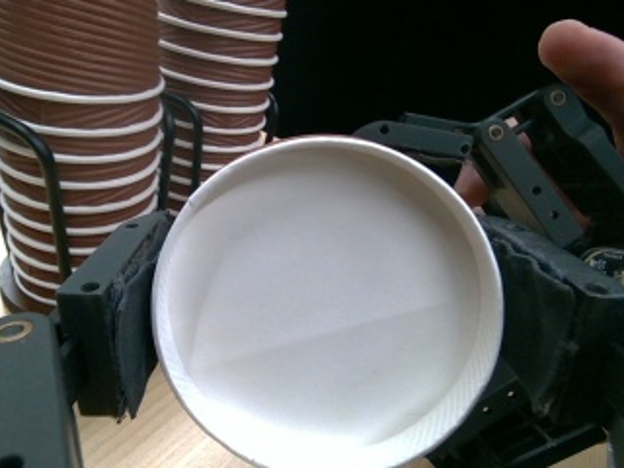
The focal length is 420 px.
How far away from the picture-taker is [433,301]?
9.0 centimetres

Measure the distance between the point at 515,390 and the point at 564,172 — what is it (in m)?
0.079

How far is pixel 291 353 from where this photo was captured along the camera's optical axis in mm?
89

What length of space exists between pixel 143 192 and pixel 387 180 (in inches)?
7.48

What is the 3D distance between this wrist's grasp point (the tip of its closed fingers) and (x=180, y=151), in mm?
201

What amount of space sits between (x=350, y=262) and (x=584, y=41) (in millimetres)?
123

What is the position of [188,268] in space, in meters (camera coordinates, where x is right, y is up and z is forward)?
(-0.026, -0.007, 0.085)

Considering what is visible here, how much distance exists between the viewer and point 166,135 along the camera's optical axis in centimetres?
24.8

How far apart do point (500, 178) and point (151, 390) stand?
203 mm

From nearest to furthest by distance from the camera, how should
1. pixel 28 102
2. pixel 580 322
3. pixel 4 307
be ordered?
1. pixel 580 322
2. pixel 28 102
3. pixel 4 307

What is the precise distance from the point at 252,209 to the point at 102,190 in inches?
6.29

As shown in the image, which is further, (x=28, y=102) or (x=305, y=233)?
(x=28, y=102)

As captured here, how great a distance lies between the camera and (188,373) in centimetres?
8.5

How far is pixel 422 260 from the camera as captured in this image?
0.089 meters

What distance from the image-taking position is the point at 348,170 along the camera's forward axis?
0.281 ft

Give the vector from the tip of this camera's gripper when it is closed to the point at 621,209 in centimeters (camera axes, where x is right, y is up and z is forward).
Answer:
(9.9, 1.5, 3.0)

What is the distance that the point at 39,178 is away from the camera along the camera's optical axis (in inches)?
7.78

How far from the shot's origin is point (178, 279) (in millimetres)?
85

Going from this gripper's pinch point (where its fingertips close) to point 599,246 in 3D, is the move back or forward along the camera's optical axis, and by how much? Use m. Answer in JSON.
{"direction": "forward", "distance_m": 0.035}

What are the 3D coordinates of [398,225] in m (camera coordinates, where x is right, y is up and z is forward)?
(0.018, 0.002, 0.089)

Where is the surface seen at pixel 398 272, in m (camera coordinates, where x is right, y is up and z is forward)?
(0.018, -0.008, 0.090)

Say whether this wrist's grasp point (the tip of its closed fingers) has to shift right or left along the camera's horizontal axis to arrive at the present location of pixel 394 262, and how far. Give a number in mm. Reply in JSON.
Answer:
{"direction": "right", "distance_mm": 18}

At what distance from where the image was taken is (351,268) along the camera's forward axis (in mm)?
90

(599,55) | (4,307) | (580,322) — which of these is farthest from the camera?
(4,307)

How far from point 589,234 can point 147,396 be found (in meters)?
0.219

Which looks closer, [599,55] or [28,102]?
[599,55]

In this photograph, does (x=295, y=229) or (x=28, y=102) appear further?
(x=28, y=102)
